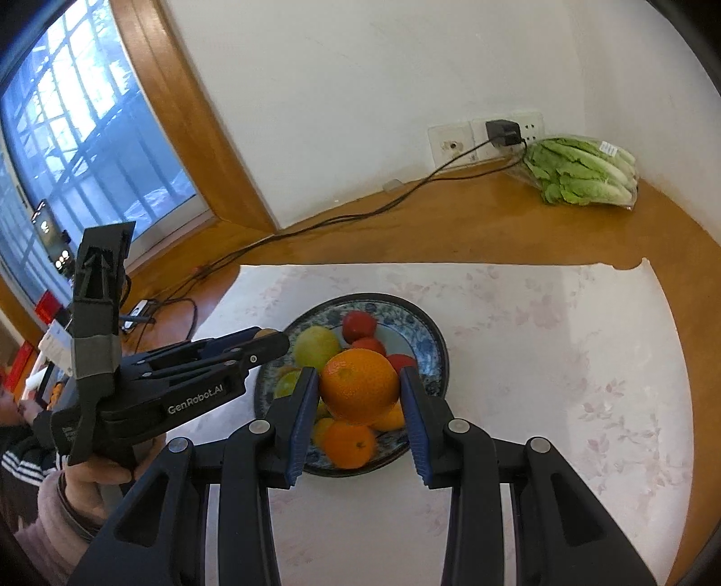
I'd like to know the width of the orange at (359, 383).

3.2 centimeters

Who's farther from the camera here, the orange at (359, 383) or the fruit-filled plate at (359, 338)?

the fruit-filled plate

